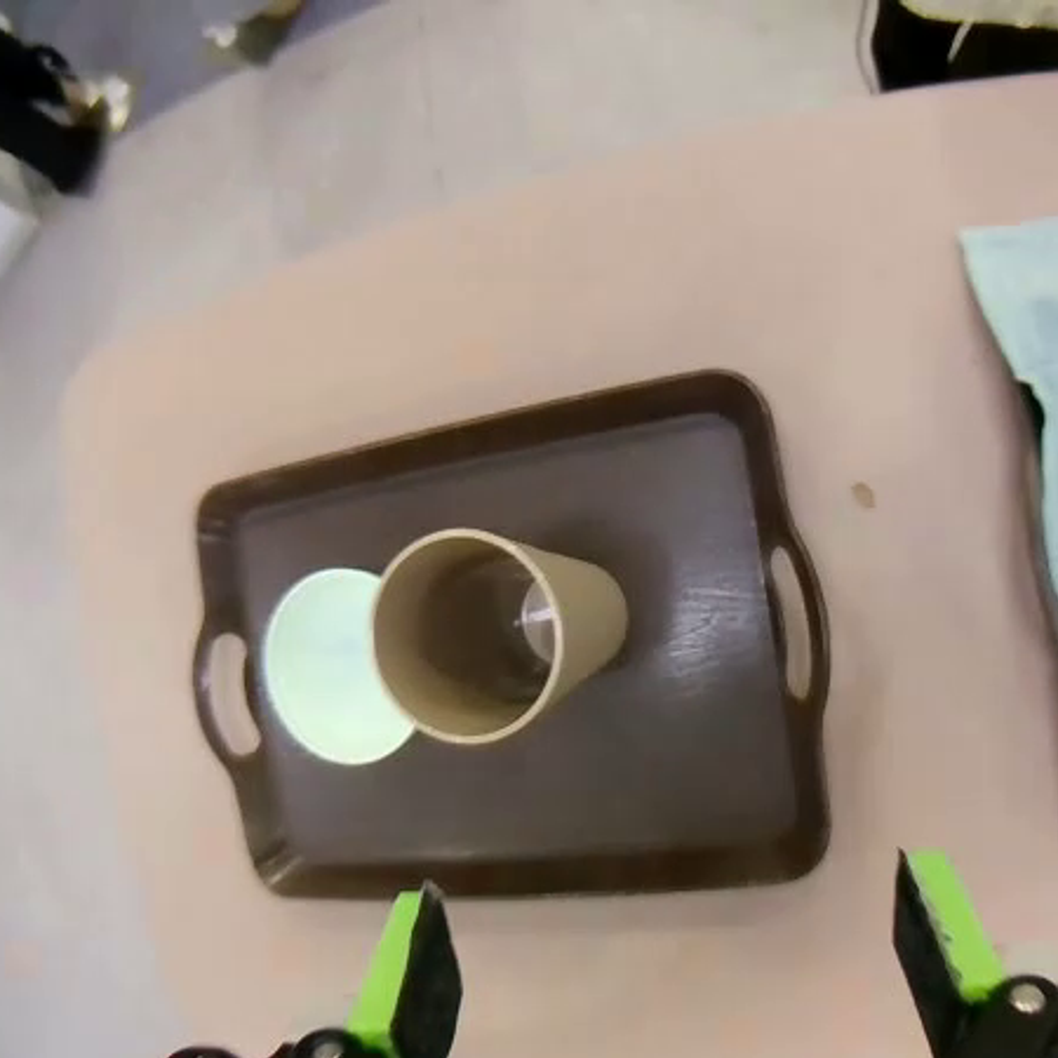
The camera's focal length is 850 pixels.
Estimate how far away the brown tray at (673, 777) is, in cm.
50.6
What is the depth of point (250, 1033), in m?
0.570
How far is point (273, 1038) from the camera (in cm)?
56.5
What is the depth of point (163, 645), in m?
0.575
